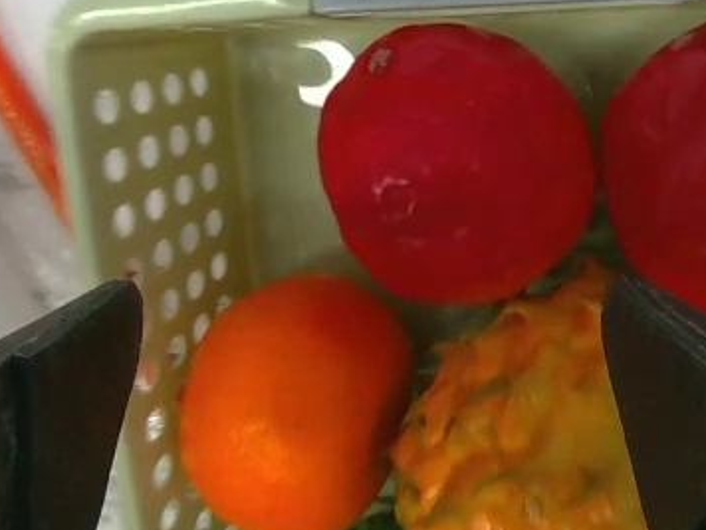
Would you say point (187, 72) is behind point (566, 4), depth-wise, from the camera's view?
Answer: yes
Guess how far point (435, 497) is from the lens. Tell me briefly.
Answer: In this image, the depth of point (435, 497) is roughly 19.8 centimetres.
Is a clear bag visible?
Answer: no
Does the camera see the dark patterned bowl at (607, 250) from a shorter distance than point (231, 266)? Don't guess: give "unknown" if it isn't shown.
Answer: unknown
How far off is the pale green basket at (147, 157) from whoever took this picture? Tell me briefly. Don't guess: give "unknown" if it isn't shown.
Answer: The camera sees the pale green basket at (147, 157) at a depth of 20.9 centimetres.
